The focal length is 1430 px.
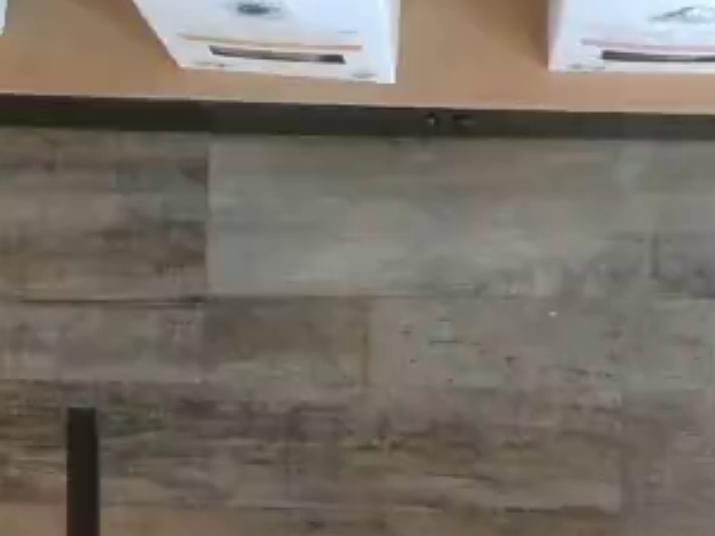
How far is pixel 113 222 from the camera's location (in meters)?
0.87

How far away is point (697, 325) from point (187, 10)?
13.57 inches

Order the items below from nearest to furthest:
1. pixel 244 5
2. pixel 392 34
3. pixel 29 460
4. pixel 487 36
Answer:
pixel 244 5
pixel 392 34
pixel 487 36
pixel 29 460

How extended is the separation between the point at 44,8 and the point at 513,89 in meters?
0.26

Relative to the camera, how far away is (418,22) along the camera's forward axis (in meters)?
0.80

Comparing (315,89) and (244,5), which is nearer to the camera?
(244,5)

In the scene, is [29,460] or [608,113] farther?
[29,460]

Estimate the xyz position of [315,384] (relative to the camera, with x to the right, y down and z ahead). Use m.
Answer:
(-0.025, 0.069, 0.845)

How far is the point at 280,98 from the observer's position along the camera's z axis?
31.45 inches

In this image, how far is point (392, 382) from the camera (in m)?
0.84

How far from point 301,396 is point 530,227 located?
0.552 feet

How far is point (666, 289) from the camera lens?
2.746ft

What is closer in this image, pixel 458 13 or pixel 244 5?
pixel 244 5

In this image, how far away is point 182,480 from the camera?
842 mm

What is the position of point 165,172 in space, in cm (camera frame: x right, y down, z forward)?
(-11.5, -5.7, 87.2)

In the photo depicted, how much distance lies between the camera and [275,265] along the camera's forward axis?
2.815 feet

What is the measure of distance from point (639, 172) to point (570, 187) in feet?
0.14

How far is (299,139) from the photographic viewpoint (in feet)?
2.85

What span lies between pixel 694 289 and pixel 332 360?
0.22 metres

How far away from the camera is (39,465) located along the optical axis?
0.85 meters

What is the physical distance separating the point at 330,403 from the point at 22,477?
187mm

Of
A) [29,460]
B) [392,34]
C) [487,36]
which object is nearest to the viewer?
[392,34]

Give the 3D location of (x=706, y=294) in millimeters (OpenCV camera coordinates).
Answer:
(204, 15, 835)
